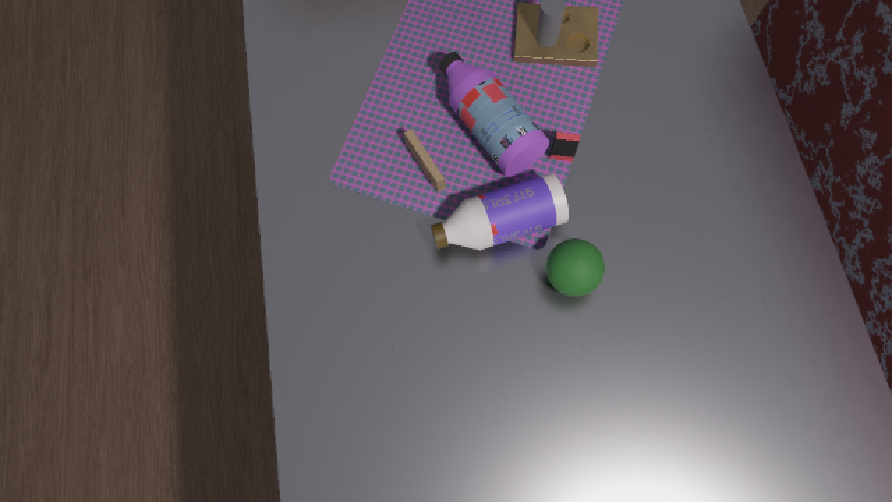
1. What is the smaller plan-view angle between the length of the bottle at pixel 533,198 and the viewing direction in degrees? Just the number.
76
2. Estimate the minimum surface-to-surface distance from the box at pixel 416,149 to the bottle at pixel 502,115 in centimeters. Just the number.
6.0
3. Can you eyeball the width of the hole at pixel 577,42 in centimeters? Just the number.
3.1
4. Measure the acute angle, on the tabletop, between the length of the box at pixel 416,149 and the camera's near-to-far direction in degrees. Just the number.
27
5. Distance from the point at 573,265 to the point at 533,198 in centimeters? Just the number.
9.1
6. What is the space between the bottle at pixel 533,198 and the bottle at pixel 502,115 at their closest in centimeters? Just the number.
2.0
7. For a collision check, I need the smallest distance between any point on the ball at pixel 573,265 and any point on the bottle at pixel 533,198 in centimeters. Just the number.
2.4
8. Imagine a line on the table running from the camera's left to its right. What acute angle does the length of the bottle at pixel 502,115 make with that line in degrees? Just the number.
56
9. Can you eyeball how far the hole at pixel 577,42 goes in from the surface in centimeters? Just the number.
1.1
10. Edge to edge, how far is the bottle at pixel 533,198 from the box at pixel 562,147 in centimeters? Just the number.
3.8
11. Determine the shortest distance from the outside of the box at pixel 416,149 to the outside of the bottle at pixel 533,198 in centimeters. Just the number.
4.0
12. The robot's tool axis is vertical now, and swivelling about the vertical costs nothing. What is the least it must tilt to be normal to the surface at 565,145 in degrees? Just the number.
88
